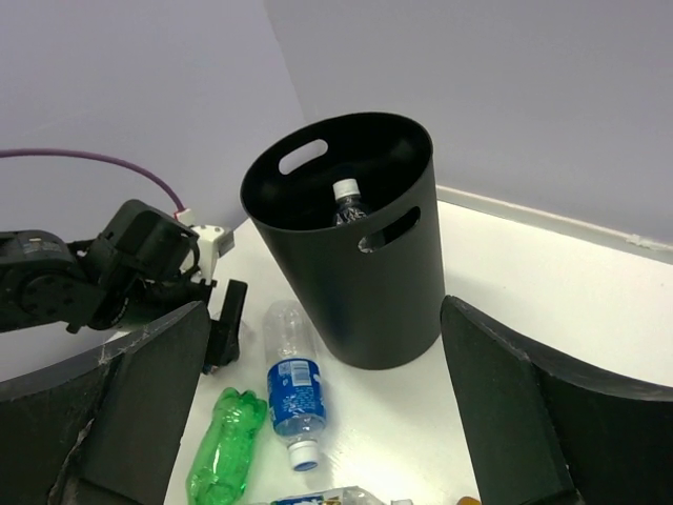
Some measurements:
measured depth of the blue-labelled bottle at (292, 384):
459 mm
camera depth of the bin at (347, 263):
368 mm
true distance the blue-labelled bottle at (292, 384) to the bin at (347, 263):
173 mm
nearer to lens (the spot at pixel (66, 115) / the spot at pixel (529, 31)):
the spot at pixel (529, 31)
d(the spot at pixel (66, 115), the spot at pixel (206, 464)):
494 mm
farther item, the spot at pixel (206, 464) vs the spot at pixel (561, 127):
the spot at pixel (561, 127)
